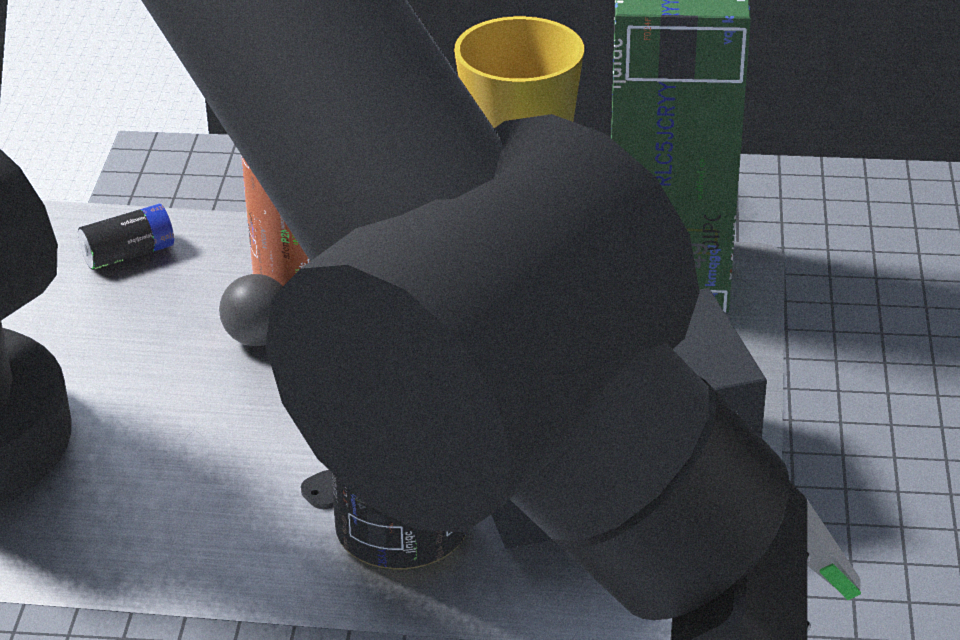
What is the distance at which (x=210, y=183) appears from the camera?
129.5cm

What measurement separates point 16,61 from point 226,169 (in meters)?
1.566

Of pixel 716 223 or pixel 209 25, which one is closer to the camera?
pixel 209 25

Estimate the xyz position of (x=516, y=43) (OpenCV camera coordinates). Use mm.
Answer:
(22, -166, 1262)

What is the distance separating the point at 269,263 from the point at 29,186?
0.182m

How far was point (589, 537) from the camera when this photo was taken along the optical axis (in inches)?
26.89

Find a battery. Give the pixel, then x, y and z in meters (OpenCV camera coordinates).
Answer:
[126, 236], at (-0.204, -0.048, 1.213)

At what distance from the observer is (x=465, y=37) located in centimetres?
123.9

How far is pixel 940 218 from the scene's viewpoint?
1255 mm

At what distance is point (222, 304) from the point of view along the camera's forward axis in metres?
1.146

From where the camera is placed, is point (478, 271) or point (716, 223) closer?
point (478, 271)

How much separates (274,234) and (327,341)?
0.514 meters

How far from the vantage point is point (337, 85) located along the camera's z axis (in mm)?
657

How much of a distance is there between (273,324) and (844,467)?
19.37 inches

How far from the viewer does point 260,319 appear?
44.77 inches

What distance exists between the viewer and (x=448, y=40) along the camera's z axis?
1598 mm

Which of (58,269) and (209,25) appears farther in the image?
(58,269)

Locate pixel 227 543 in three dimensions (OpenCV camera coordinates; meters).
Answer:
(-0.124, 0.110, 1.036)
